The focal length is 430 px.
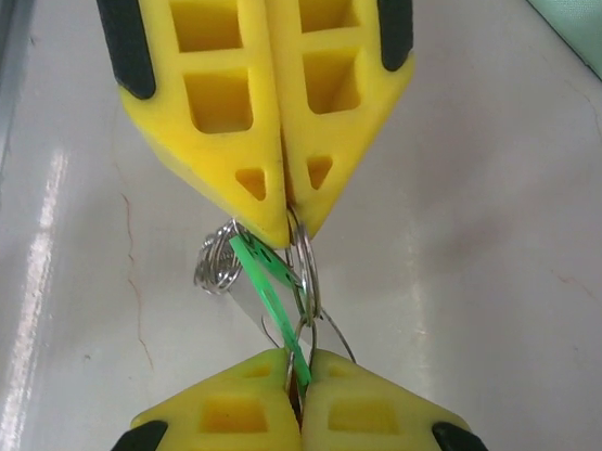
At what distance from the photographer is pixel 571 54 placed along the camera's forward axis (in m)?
0.353

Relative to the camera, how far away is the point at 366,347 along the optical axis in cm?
24.5

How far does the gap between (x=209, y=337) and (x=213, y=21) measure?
0.186 metres

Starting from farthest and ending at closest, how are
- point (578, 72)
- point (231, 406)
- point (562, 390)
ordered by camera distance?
point (578, 72) > point (562, 390) > point (231, 406)

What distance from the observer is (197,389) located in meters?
0.073

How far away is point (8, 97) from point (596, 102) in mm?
420

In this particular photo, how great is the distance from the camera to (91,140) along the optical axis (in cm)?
24.1

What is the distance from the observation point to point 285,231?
7.6cm

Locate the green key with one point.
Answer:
(266, 281)

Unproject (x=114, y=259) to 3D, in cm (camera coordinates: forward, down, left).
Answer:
(22.6, 1.8, 10.0)

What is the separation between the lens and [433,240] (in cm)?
27.4

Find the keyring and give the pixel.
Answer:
(307, 271)

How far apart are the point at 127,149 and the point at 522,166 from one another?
268 millimetres

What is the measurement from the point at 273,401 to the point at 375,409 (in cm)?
1.7

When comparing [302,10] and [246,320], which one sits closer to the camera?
[302,10]

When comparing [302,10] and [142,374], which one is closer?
[302,10]

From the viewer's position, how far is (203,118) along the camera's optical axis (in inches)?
3.03

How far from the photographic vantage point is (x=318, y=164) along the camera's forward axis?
0.076 metres

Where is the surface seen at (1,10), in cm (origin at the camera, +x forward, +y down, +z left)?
(25.1, -13.0, 18.1)
